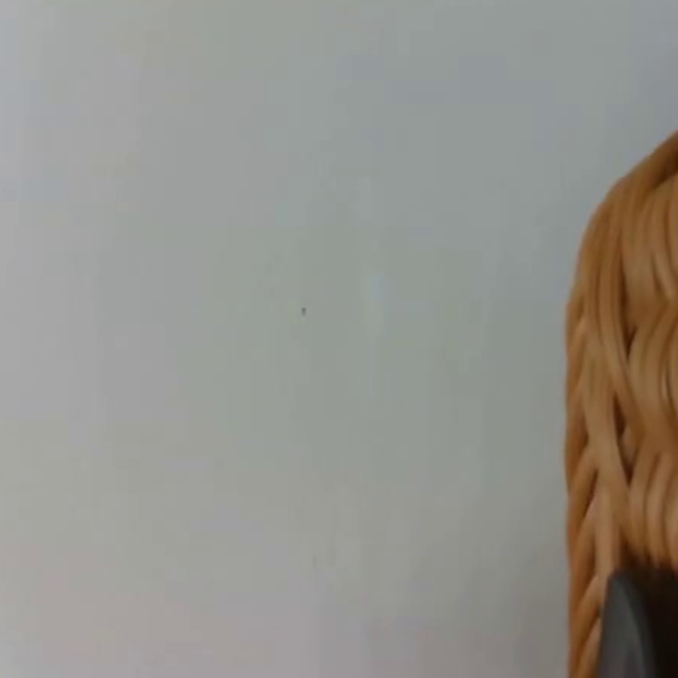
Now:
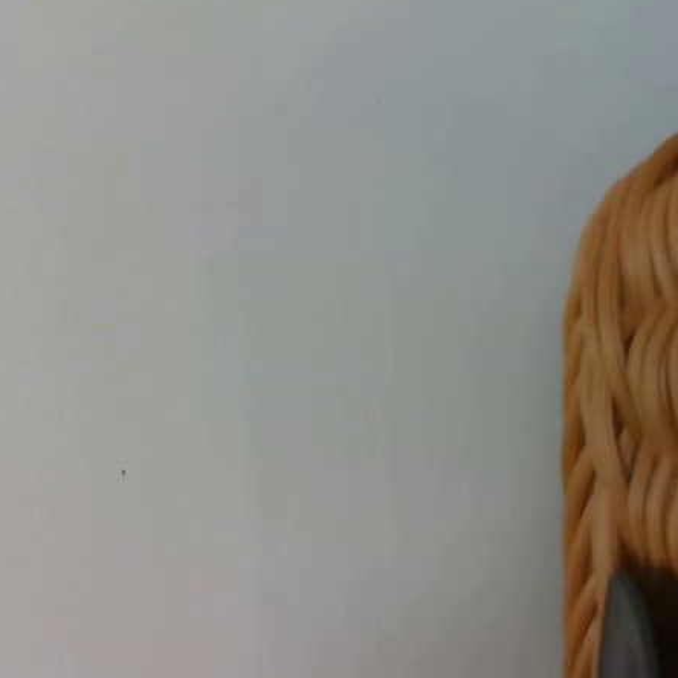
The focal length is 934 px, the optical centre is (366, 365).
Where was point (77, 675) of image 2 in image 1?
[262, 522]
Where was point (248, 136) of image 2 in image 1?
out of view
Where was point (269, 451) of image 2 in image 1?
[452, 289]
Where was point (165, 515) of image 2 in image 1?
[343, 359]
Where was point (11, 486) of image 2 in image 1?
[184, 328]
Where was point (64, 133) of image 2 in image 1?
out of view
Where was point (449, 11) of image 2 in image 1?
out of view
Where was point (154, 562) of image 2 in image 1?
[335, 408]
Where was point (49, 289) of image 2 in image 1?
[208, 112]
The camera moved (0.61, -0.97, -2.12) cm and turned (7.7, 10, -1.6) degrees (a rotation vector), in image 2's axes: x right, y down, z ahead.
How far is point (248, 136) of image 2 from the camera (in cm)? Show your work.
In image 1: out of view, so can't triangulate
Estimated depth ≈ 22.1 cm
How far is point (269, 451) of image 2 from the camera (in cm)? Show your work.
In image 1: (452, 289)
Lens distortion: small
Without the rotation = (452, 289) rotated by (-7.7, -10, 1.6) degrees = (289, 415)
Shift in y = 415 − 451 = -36 px
Pixels from centre = 415 − 365 = 50 px
Depth = (focal length × move down − pixels from centre × move ahead) / shift = (934 × (-0.97) − 50 × (-2.12)) / (-36) = (-905.98 − (-106)) / (-36) = -799.98 / (-36) = 22.2 cm
